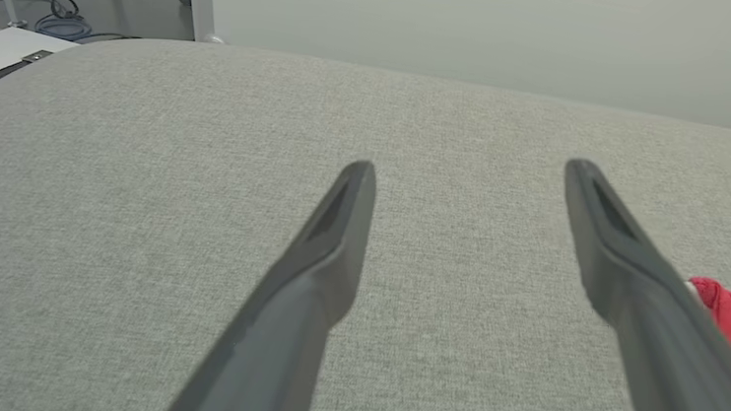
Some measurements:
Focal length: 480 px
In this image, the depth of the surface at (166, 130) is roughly 34.5 centimeters.
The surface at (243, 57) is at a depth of 45.0 centimeters.
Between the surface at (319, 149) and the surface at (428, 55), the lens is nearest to the surface at (319, 149).
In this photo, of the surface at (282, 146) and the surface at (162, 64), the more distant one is the surface at (162, 64).
